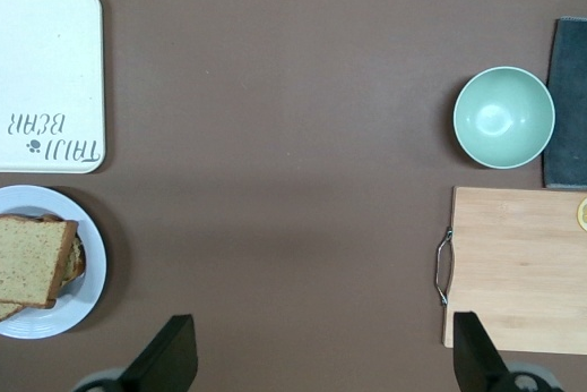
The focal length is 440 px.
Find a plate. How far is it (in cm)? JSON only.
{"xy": [31, 201], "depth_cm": 61.0}
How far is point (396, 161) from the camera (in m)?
0.627
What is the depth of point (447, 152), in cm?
62.5
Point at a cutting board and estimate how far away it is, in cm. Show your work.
Pixel: (536, 277)
Edges: (558, 352), (566, 191)
Size in pixels = sqrt((566 - 558)**2 + (352 - 191)**2) = 161 px
True size ~ 23.5 cm
Depth = focal length * true size / size in pixels = 440 * 23.5 / 161 = 64.2 cm
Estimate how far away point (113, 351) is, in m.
0.656
